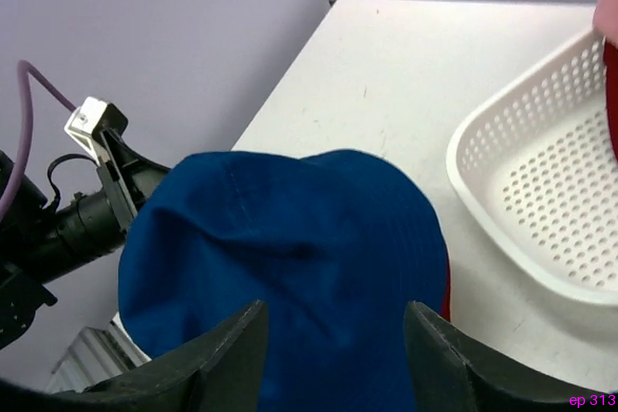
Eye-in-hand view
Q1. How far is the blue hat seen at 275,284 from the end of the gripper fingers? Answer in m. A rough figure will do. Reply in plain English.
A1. The blue hat seen at 275,284 is 0.10 m away.

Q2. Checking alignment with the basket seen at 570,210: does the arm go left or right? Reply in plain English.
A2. Easy: right.

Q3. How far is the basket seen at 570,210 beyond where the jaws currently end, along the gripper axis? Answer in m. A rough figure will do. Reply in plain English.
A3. About 0.22 m along the axis.

